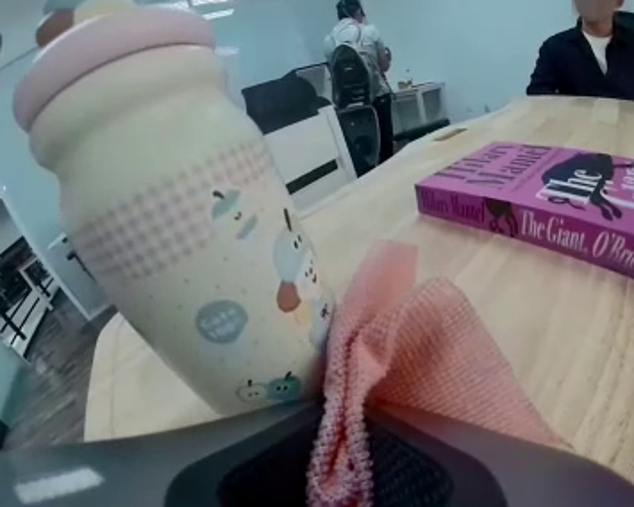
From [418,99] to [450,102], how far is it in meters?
0.564

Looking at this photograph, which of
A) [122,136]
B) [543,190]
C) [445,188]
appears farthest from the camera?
[445,188]

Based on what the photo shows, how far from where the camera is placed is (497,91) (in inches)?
92.94

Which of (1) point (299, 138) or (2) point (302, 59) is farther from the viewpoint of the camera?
(2) point (302, 59)

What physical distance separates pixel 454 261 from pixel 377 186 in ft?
0.692

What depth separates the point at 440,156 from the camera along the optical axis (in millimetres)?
402

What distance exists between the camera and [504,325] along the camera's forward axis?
124mm

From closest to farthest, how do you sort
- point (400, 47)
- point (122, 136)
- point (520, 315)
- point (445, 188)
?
point (122, 136) → point (520, 315) → point (445, 188) → point (400, 47)

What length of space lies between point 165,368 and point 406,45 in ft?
13.409

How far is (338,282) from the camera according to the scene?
8.29 inches

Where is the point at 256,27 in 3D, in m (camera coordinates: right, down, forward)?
(-0.679, -2.357, 2.348)

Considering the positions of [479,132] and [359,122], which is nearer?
[479,132]

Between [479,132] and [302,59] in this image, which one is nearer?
[479,132]

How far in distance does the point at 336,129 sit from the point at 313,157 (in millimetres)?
90

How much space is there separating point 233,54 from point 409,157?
2.820 metres

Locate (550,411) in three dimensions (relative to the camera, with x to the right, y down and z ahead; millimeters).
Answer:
(100, 68, 79)

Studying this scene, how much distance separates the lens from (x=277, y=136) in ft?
1.644

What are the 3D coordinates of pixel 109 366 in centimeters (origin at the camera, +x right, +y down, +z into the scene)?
(-20.4, 10.7, 21.8)

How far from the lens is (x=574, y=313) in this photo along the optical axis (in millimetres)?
109

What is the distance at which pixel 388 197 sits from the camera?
0.321 m

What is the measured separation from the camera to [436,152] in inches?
16.80

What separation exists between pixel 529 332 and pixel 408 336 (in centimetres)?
7.6

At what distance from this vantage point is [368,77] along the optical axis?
1603 millimetres
